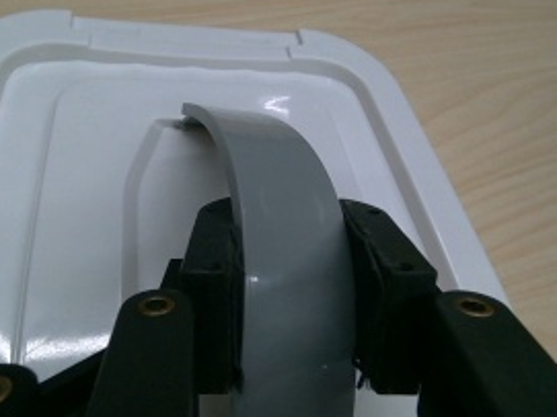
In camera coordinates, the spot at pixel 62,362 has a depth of 11.4 centimetres.
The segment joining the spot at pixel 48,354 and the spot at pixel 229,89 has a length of 11.6 centimetres.
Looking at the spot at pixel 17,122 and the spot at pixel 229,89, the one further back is the spot at pixel 229,89.
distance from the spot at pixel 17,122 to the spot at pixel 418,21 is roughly 20.7 centimetres
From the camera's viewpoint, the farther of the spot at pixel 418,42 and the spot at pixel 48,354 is the spot at pixel 418,42.
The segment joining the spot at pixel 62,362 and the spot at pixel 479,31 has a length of 26.4 centimetres.
